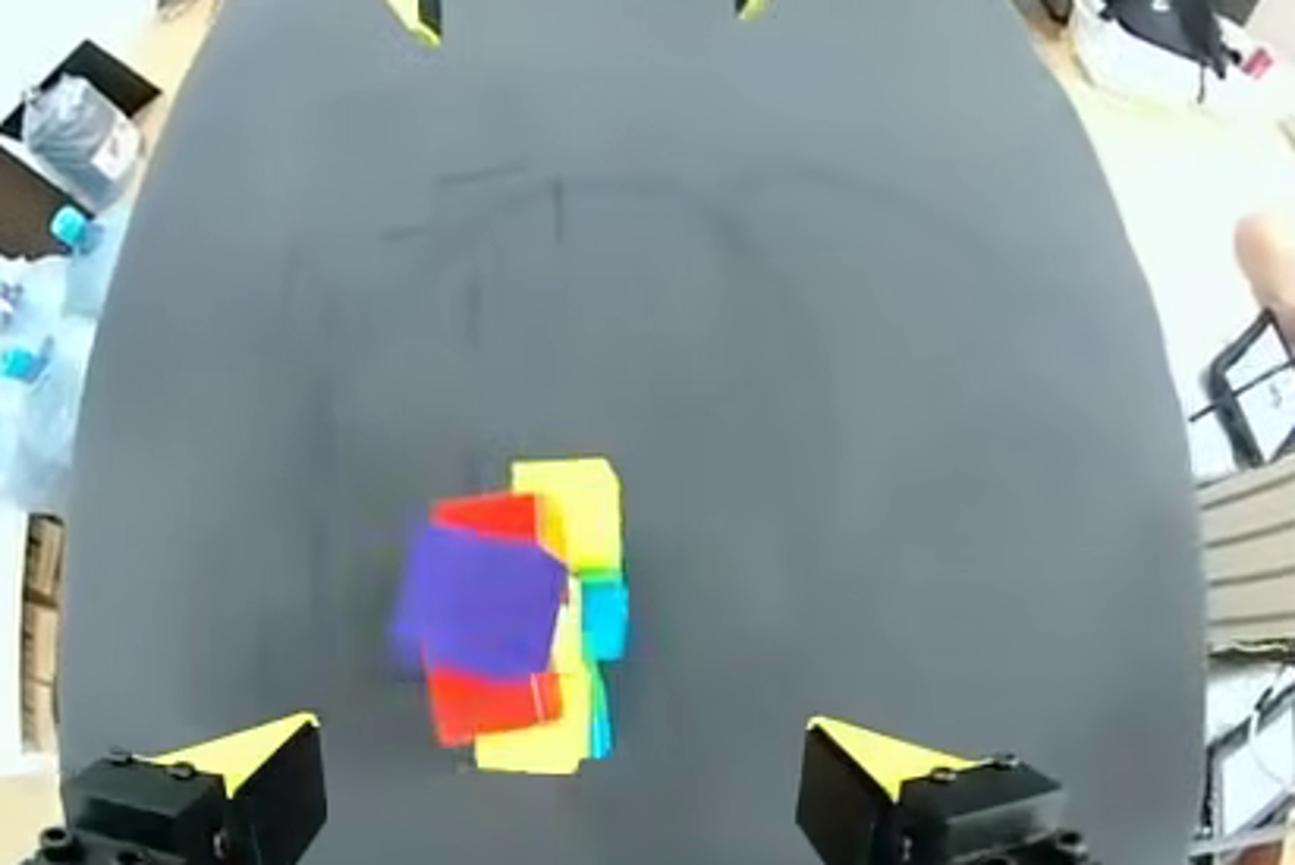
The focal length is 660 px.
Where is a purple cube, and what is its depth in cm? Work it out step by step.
Pixel: (482, 599)
Edge pixels: (466, 671), (493, 538)
Size in the image = √((493 − 466)² + (671 − 538)²) = 136 px
Physical size ≈ 2.9 cm
Depth = focal length × physical size / size in the image = 660 × 2.9 / 136 = 14.1 cm
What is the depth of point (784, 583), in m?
0.27
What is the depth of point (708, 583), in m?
0.27
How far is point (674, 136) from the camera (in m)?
0.33
